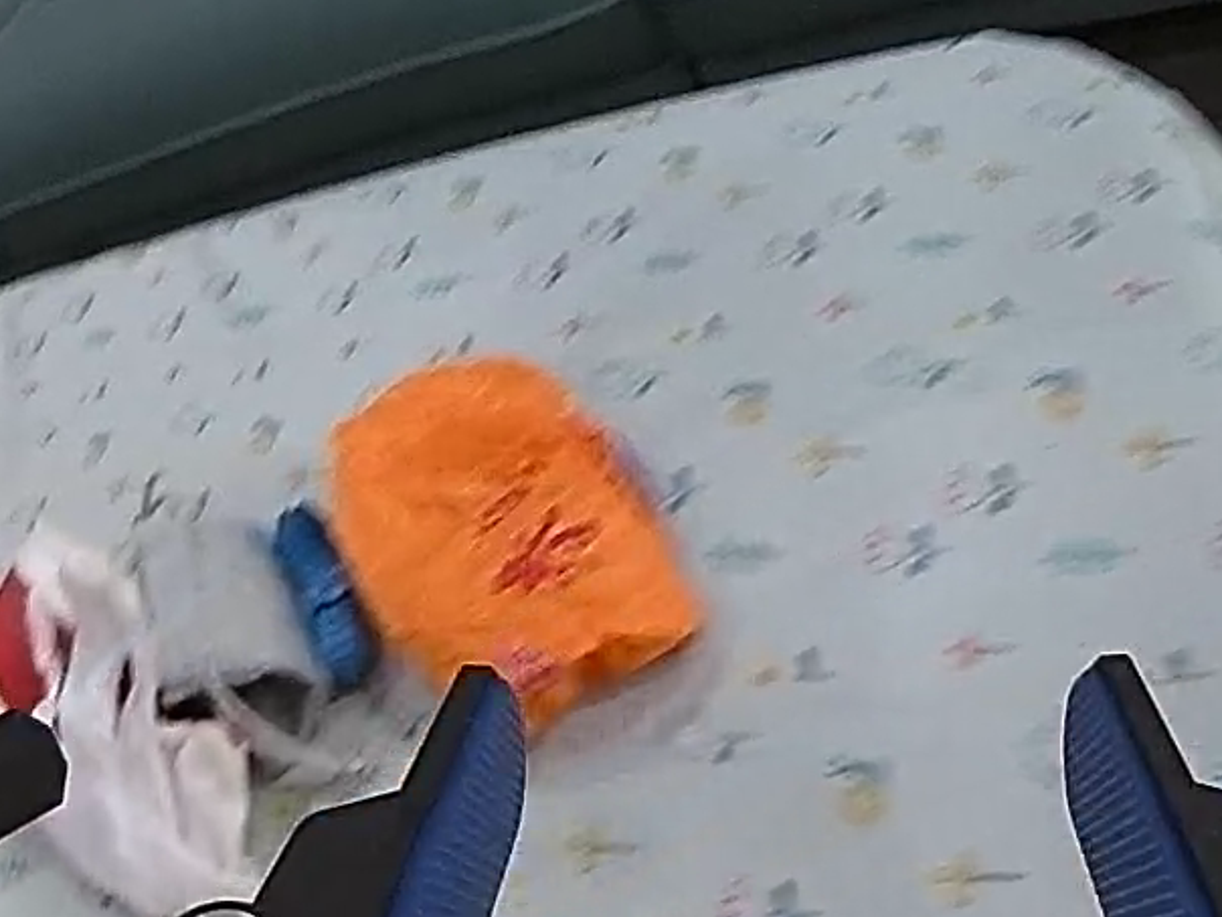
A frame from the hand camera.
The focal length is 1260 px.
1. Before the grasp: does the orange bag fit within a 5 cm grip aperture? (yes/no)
No
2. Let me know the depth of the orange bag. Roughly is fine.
About 35 cm
